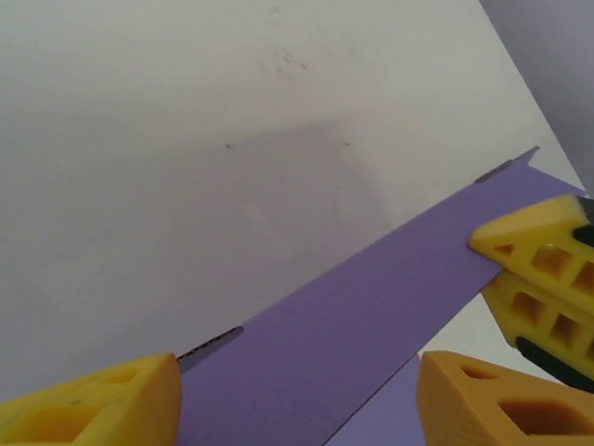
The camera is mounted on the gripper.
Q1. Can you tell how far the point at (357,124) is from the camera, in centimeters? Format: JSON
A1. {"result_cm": 36.7}

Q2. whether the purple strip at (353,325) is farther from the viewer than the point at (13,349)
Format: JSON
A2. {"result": false}

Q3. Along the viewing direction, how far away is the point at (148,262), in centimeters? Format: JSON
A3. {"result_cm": 24.2}

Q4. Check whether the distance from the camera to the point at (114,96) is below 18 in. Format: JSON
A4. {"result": true}

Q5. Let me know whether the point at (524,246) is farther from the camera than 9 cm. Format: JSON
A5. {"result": true}

